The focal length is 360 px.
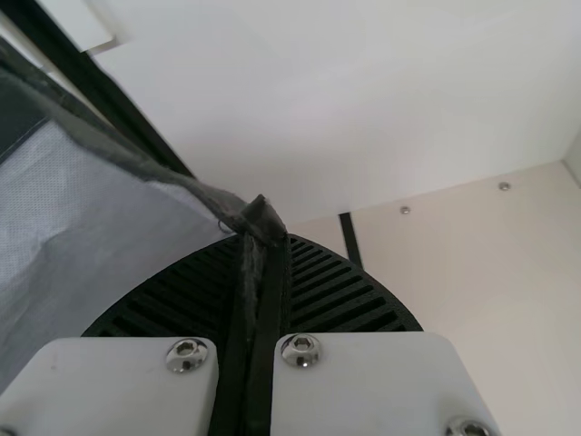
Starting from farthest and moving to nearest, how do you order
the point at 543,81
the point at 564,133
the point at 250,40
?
the point at 564,133
the point at 543,81
the point at 250,40

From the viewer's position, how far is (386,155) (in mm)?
459

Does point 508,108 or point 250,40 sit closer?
point 250,40

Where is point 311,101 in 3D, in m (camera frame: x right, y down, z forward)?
(0.022, -0.122, 0.375)

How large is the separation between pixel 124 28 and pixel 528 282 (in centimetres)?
51.2

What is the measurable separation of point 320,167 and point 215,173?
134 millimetres

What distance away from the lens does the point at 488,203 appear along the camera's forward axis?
0.500m

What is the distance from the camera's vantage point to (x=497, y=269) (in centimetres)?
45.3

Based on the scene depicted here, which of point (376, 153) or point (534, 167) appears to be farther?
point (534, 167)

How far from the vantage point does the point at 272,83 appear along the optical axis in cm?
35.2

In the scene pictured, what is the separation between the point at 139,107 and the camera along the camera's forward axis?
35.9 cm

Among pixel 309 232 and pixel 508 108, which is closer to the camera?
pixel 508 108

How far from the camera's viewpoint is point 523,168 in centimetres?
51.0

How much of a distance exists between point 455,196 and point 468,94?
0.576 feet

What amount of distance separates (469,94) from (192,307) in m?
0.405

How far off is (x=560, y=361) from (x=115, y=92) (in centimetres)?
54.1

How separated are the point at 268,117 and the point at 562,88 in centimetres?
32.9

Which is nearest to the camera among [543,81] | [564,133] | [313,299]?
[313,299]

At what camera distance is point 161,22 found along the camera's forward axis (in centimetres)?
29.2

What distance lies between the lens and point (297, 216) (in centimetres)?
55.7

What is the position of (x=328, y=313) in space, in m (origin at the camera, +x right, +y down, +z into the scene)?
(0.008, 0.022, 0.081)

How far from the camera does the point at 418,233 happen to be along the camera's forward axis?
0.509m

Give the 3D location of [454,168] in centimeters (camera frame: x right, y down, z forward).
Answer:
(22.7, -6.8, 49.5)
